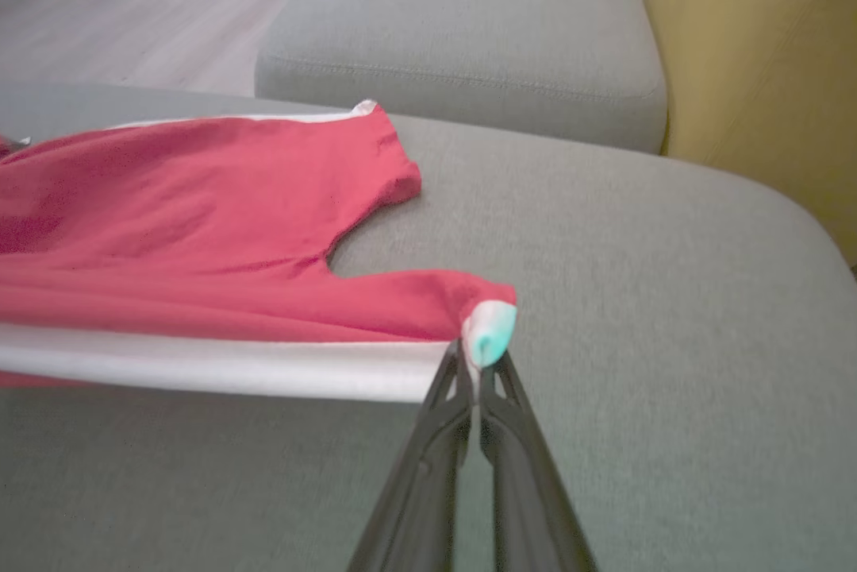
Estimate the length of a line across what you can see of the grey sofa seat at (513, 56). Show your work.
Real size: about 52.1 cm
Edge pixels: (272, 23), (663, 78)
Size in pixels = sqrt((663 - 272)^2 + (78 - 23)^2) = 395 px
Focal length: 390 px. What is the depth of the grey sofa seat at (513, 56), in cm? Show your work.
Depth = focal length * real size / size in pixels = 390 * 52.1 / 395 = 51.4 cm
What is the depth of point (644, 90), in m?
0.511
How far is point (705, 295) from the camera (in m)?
0.282
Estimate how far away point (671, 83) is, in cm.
50.5
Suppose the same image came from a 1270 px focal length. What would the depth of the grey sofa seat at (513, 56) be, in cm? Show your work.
Depth = focal length * real size / size in pixels = 1270 * 52.1 / 395 = 167.5 cm
